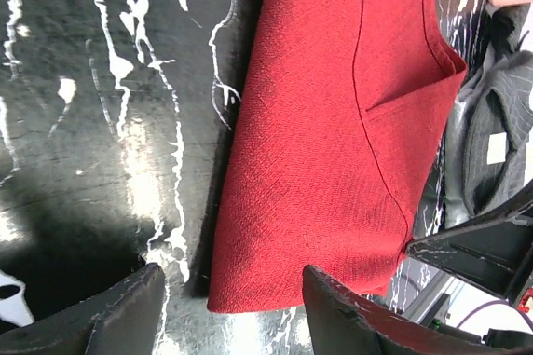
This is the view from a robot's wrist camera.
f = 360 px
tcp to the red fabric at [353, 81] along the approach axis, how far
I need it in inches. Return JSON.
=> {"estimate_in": 5.4}
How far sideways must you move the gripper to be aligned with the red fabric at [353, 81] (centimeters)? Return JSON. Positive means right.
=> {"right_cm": 7.5}
